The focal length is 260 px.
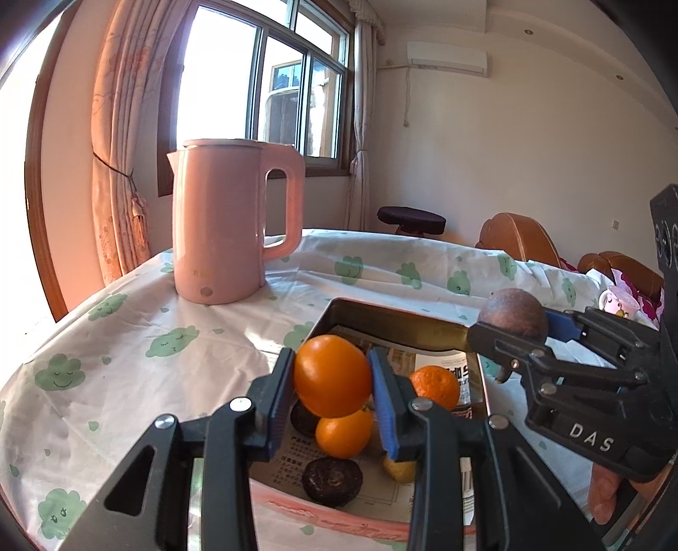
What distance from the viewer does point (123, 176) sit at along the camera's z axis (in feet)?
1.804

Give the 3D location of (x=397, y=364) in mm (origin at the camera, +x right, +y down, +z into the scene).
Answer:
(66, 74, 244)

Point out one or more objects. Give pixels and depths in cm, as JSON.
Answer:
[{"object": "cloth", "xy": [140, 352], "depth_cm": 21.9}, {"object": "tray", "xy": [382, 316], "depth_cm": 26.0}, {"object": "kettle", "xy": [229, 221], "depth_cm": 29.6}]

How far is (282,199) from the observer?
1516 millimetres

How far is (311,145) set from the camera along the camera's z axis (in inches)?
68.43

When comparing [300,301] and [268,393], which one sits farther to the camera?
[300,301]

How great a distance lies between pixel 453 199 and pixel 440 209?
0.540 ft

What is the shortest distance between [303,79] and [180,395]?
198.9 centimetres

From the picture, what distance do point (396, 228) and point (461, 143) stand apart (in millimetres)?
1086

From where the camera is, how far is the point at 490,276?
39.8 cm

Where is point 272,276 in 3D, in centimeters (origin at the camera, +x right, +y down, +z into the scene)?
(-9.3, -2.2, 40.3)

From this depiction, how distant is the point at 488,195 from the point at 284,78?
200.5 cm

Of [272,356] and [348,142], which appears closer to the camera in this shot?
[272,356]

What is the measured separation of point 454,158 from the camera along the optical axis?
2.018m

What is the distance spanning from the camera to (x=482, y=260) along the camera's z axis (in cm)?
41.2

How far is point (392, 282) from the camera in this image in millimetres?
383

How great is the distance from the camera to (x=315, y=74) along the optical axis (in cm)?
148.7

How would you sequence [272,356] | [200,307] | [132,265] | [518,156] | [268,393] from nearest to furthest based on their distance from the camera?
[268,393] < [272,356] < [200,307] < [132,265] < [518,156]
